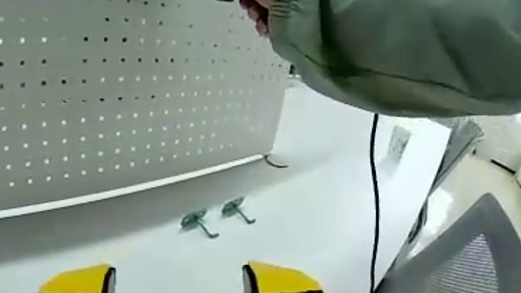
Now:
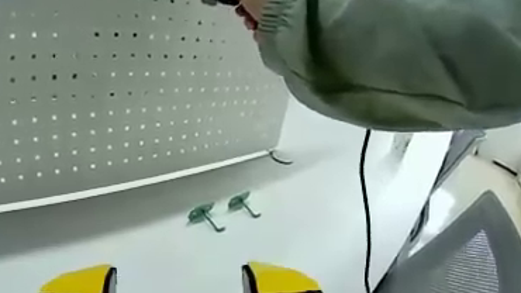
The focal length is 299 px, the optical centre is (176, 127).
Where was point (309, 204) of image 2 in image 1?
[304, 209]
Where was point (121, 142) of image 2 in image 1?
[112, 149]
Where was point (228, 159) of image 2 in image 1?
[223, 164]
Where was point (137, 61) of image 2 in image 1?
[126, 66]
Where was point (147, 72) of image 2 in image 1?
[137, 77]
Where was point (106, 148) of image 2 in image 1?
[97, 154]
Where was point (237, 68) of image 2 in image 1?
[230, 71]
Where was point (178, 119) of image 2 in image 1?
[170, 124]
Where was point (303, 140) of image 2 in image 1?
[299, 143]
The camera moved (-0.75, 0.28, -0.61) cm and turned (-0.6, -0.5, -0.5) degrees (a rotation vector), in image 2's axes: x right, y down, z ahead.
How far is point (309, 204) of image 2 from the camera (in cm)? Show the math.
In image 1: (304, 209)
Lens distortion: too large to triangulate
Depth by eye ≈ 45.5 cm
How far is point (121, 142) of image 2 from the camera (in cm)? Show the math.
In image 1: (112, 149)
Lens distortion: small
With the camera's turn undone = (112, 149) rotated by (0.6, 0.5, 0.5) degrees = (115, 145)
Parallax in x = 115 - 121 = -6 px, too small to triangulate
Depth by eye ≈ 41.6 cm
